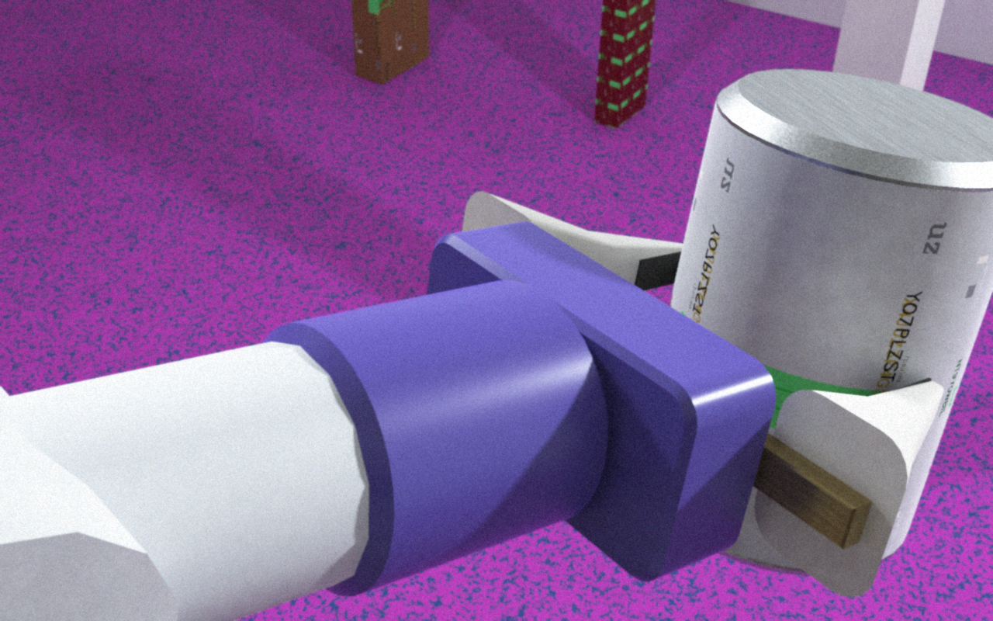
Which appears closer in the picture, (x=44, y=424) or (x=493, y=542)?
(x=44, y=424)

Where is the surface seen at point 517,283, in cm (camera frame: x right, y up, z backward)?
(0.4, 0.5, -25.5)

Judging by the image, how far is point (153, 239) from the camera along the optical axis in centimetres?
228.7

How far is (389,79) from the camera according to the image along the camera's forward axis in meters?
2.785

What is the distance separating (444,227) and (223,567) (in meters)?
2.146

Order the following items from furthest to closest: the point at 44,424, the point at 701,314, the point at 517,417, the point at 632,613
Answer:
the point at 632,613
the point at 701,314
the point at 517,417
the point at 44,424

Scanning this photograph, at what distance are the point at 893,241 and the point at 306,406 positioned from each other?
0.135 m

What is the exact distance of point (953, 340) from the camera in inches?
11.43

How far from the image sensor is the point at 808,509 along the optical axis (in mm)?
245

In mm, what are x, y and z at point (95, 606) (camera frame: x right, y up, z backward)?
(-55, -41, -175)

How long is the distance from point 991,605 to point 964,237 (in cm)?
153.4

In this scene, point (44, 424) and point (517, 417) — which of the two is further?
point (517, 417)

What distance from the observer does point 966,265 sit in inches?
11.01

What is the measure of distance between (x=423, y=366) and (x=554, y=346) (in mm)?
29

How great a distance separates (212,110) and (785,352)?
98.80 inches

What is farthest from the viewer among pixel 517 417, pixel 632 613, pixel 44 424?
pixel 632 613

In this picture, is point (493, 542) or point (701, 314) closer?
point (493, 542)

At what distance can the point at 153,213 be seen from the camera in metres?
2.356

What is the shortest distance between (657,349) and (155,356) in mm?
1873

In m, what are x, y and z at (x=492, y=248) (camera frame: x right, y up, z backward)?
(-0.001, 0.013, -0.276)

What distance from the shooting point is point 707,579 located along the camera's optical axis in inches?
66.13

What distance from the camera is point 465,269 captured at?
0.905ft

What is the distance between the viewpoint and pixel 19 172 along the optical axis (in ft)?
8.072
